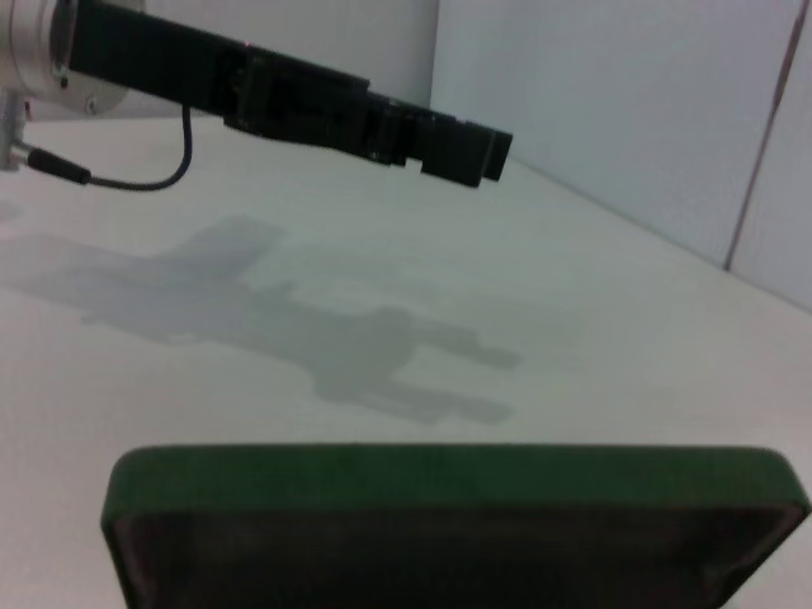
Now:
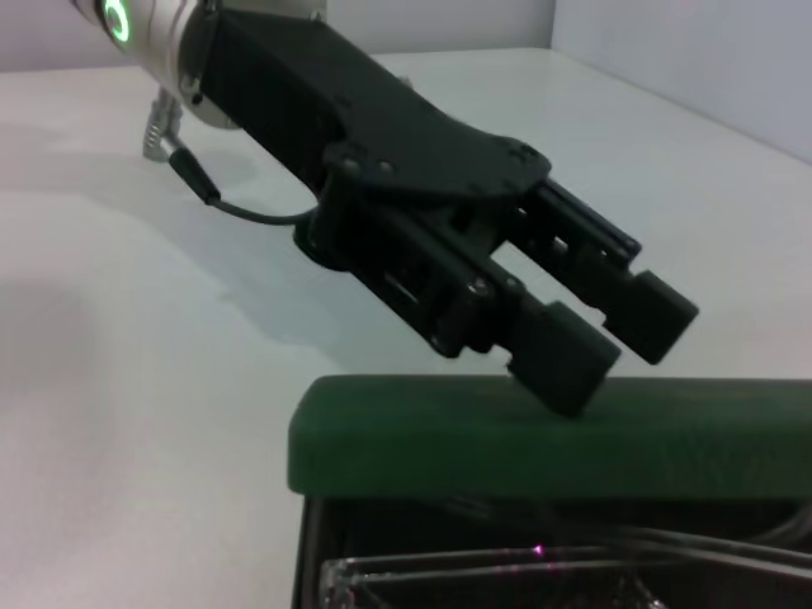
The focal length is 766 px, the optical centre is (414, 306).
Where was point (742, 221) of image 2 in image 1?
[601, 323]
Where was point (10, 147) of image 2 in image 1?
out of view
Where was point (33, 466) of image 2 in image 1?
out of view
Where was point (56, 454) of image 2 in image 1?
out of view
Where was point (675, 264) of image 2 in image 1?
[534, 374]
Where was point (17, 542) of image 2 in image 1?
out of view
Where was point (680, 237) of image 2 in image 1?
[541, 343]
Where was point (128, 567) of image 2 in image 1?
out of view
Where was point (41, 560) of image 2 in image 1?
out of view
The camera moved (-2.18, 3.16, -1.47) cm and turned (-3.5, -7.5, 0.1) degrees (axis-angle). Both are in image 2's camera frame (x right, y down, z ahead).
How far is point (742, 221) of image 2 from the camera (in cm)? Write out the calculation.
Match in image 1: (601, 323)
Lens distortion: small
Corrected for the turn = (601, 323) rotated by (3.5, 7.5, -0.1) degrees = (712, 275)
Parallax in y = 275 - 221 = 54 px
Pixels from centre = 275 - 306 = -31 px
Depth = (focal length * move down - pixels from centre * move ahead) / parallax = (766 * 3.16 - (-31) * (-1.47)) / 54 = (2420.56 - 45.57) / 54 = 2374.99 / 54 = 44.0 cm
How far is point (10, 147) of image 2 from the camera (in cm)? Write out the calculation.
Match in image 1: out of view, so can't triangulate
Depth by eye ~ 48.8 cm
